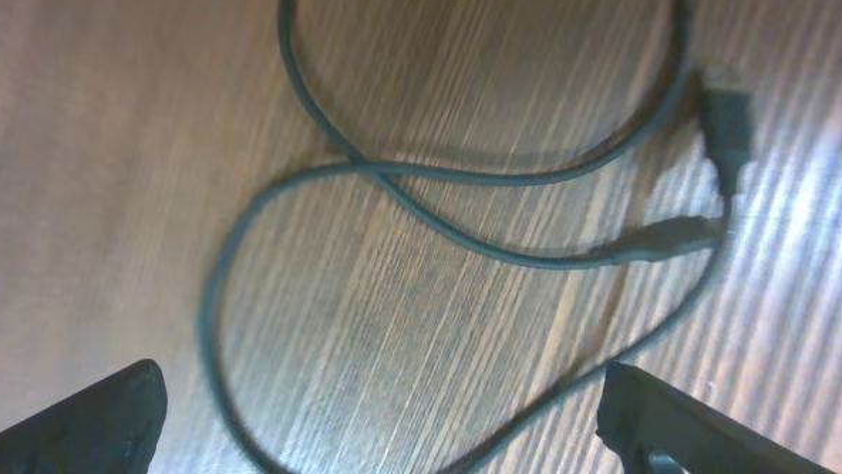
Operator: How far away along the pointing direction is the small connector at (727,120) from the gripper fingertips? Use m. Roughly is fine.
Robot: Approx. 0.09 m.
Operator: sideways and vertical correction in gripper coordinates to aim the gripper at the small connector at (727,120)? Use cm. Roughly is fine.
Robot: Right: 12 cm; up: 4 cm.
